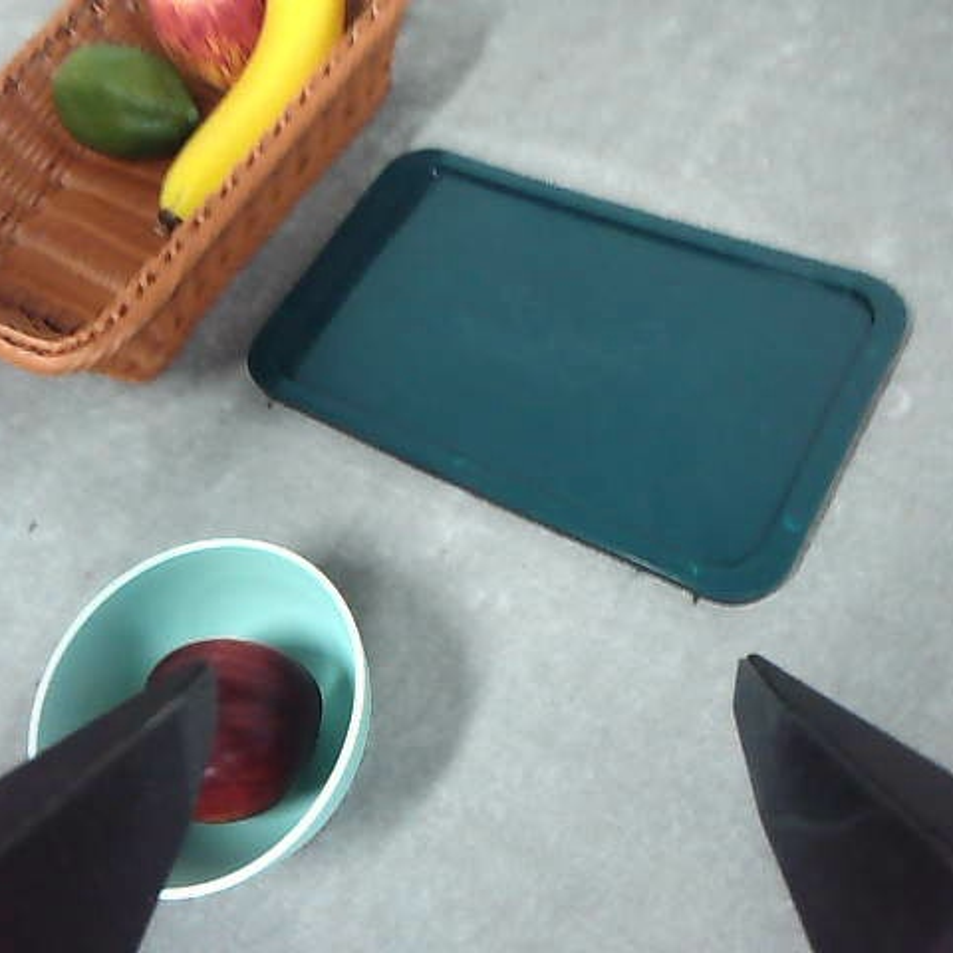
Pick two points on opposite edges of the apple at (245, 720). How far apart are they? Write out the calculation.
Real span ≈ 6.0 cm
Edge pixels: (219, 639), (273, 804)
Span in pixels = √((273 − 219)² + (804 − 639)²) = 174 px
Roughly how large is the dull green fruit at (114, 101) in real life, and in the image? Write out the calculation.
Real span ≈ 7.1 cm
Edge pixels: (54, 101), (191, 101)
Span in pixels = 191 − 54 = 137 px
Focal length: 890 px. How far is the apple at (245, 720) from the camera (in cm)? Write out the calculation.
Distance from the camera = focal length × real span ÷ span in pixels = 890 × 6.0 ÷ 174 = 30.7 cm
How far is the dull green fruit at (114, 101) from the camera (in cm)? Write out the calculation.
Distance from the camera = focal length × real span ÷ span in pixels = 890 × 7.1 ÷ 137 = 46.1 cm
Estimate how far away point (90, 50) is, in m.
0.469
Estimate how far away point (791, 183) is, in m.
0.424
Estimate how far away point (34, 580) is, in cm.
40.5
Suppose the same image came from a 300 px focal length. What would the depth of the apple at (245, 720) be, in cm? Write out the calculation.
Distance from the camera = focal length × real span ÷ span in pixels = 300 × 6.0 ÷ 174 = 10.3 cm
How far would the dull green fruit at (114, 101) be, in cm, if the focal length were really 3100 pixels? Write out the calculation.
Distance from the camera = focal length × real span ÷ span in pixels = 3100 × 7.1 ÷ 137 = 160.7 cm
